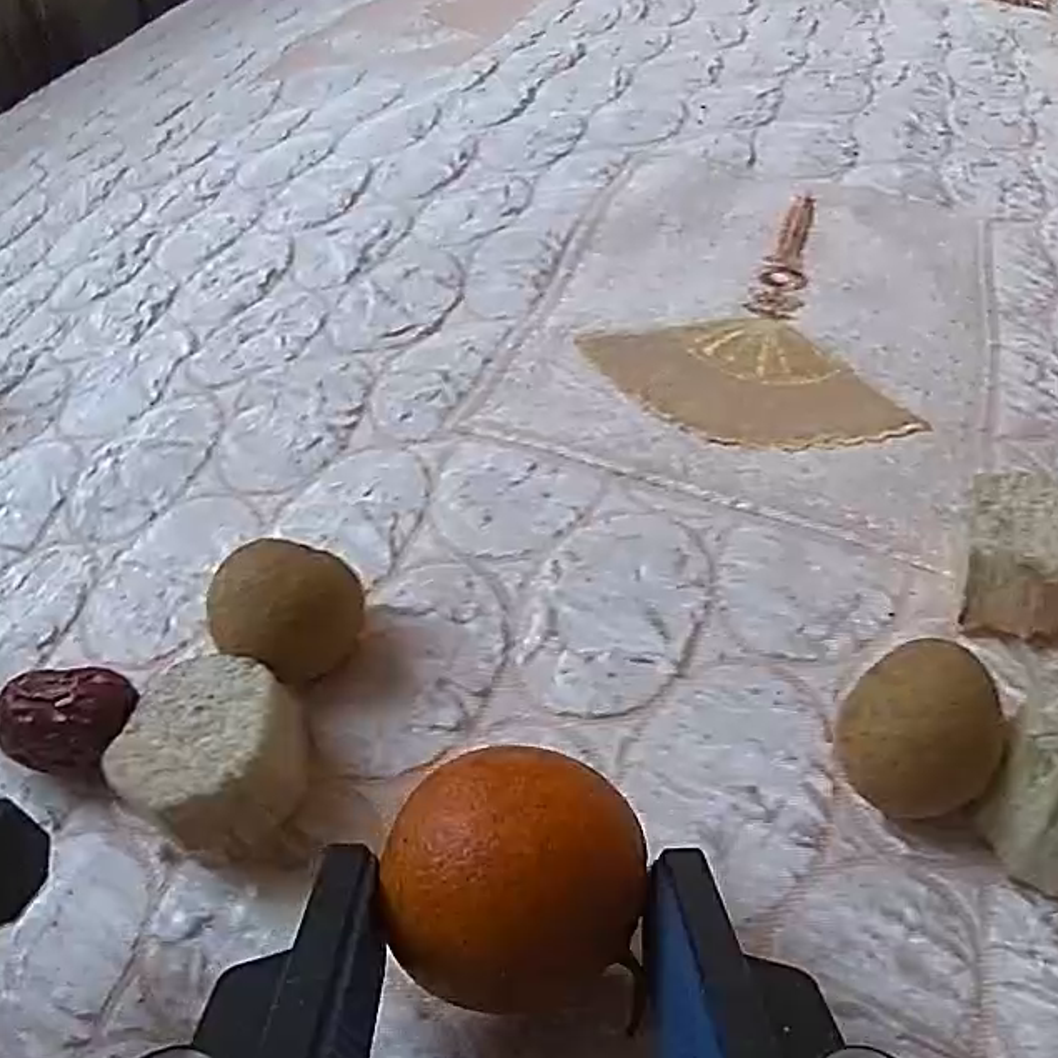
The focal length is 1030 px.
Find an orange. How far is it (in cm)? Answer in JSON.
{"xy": [514, 878], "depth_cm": 10.7}
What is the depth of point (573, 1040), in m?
0.123
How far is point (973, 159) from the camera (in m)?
0.256
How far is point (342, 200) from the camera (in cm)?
28.2
